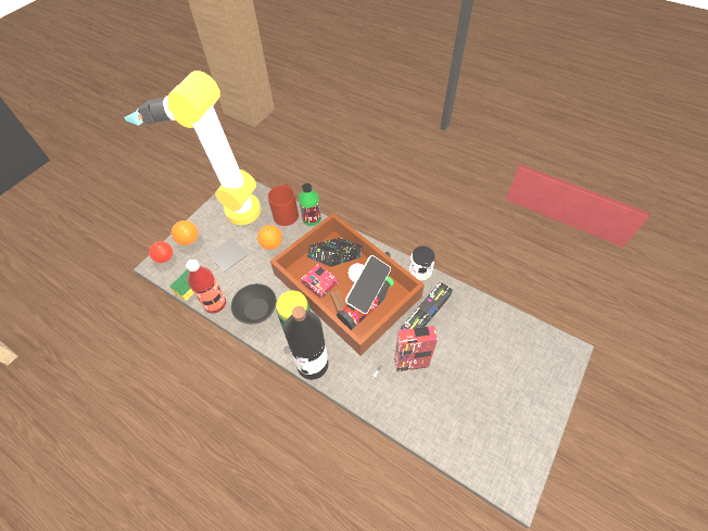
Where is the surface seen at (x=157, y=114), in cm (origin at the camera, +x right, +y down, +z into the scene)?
(-57.8, -44.5, 129.2)

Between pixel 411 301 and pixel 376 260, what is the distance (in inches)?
6.10

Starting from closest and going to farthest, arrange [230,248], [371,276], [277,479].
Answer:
[371,276] < [230,248] < [277,479]

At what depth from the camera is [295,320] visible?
0.973 meters

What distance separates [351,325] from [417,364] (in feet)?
0.675

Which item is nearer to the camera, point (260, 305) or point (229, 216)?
point (260, 305)

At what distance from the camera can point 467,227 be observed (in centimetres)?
259.5

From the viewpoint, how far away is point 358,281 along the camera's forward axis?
1239mm

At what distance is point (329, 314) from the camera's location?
1225 mm

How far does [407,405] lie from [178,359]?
4.710 ft

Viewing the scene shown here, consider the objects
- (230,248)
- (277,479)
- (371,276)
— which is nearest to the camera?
(371,276)

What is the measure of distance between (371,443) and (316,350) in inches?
42.60

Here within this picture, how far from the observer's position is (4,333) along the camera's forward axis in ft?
7.483

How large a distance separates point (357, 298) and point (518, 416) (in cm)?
50.9

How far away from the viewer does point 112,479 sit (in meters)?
1.900

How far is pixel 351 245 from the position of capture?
1.356m

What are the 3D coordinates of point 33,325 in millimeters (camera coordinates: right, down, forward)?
(-1672, 311, 2305)

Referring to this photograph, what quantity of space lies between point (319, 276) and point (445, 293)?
1.235 feet

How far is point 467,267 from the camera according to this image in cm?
244.4

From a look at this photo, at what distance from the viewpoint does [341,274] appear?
4.527ft

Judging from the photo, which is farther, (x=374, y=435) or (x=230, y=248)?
(x=374, y=435)

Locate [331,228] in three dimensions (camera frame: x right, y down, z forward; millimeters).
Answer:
(-73, -121, 1451)
